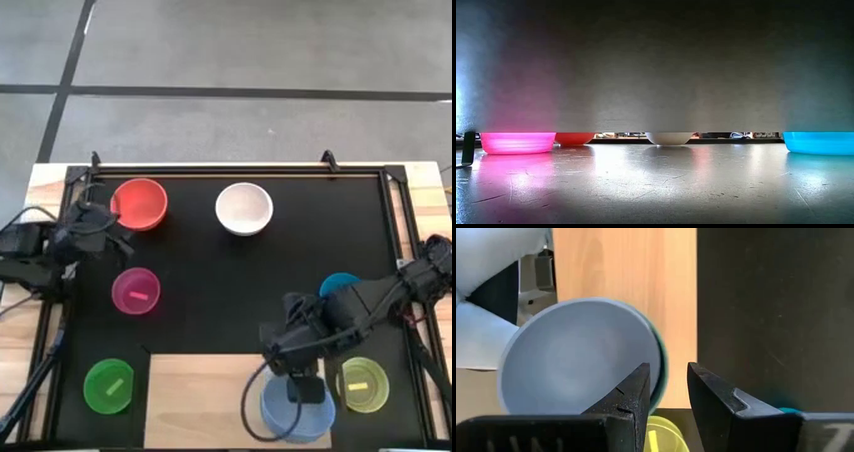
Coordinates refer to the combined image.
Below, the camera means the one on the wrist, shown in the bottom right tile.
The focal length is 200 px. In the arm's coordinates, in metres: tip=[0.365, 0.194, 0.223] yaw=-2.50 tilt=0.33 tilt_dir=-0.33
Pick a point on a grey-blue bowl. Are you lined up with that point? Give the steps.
Grey-blue bowl: at (577, 355)
Spot straight below the gripper: (687, 343)
Offset right in the picture ≈ -0.108 m
Offset up in the picture ≈ -0.006 m
Picture right, in the arm's axes = (cos(yaw), sin(yaw)) = (cos(-2.50), sin(-2.50)) = (-0.801, -0.598)
Picture up, in the arm's axes = (-sin(yaw), cos(yaw)) = (0.598, -0.801)
Move = offset right × picture right + offset up × picture up = -0.108 × (-0.801, -0.598) + (-0.006) × (0.598, -0.801) = (0.083, 0.069) m
New position = tip + move = (0.365, 0.194) + (0.083, 0.069) = (0.448, 0.263) m
Length of the move = √(0.083² + 0.069²) = 0.108 m
Lined up (within 0.02 m)? 0.108 ≥ 0.02, so no
